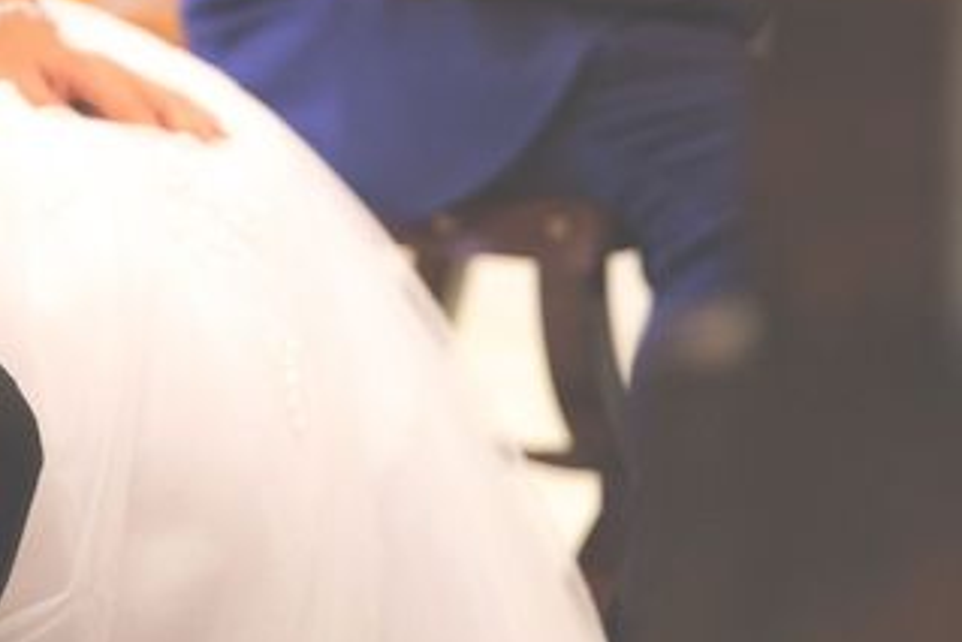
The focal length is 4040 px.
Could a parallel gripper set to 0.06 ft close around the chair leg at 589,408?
no

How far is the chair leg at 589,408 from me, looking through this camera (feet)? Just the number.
9.8

